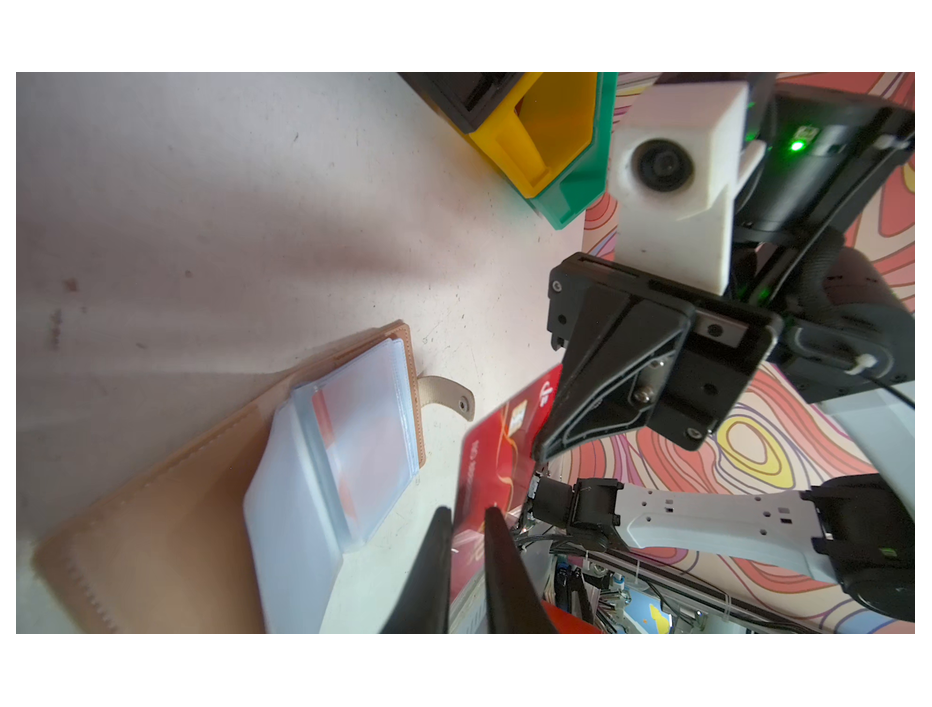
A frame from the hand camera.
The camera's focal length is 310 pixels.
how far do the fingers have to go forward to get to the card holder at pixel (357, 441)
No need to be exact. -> 66 millimeters.
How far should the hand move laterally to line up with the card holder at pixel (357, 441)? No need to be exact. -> Left: 57 millimeters.
